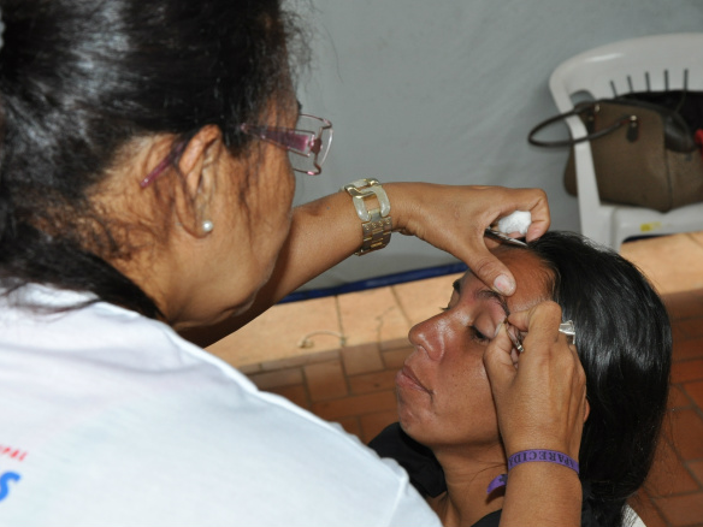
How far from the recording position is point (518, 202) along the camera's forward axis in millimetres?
1695

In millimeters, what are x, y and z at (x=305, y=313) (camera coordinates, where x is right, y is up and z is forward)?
(-232, -249, 4098)

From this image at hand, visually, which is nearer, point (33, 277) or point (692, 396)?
point (33, 277)

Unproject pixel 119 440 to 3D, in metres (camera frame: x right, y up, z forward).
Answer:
(-0.23, -0.18, 0.82)

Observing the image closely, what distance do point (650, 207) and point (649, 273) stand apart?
0.79 metres

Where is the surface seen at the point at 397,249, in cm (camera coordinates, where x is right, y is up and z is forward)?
(23, 7, 405)

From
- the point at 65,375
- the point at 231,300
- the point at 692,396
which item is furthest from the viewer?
the point at 692,396

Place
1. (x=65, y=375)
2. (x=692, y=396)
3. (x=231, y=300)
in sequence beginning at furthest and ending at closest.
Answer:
(x=692, y=396) > (x=231, y=300) > (x=65, y=375)

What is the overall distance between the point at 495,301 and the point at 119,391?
997 millimetres

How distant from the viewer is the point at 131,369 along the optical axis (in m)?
0.87

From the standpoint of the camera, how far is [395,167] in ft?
12.4

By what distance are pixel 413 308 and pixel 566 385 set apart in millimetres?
2706

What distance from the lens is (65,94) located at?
0.88 meters

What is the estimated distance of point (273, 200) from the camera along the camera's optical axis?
109 centimetres

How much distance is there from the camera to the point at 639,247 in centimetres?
432

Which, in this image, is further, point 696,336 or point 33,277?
point 696,336

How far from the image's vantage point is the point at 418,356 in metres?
1.71

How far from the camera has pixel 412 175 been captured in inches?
150

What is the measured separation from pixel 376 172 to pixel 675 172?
1.28m

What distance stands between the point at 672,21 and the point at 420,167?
1282 mm

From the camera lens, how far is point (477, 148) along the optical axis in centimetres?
379

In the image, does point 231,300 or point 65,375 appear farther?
point 231,300

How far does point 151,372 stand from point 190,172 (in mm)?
246
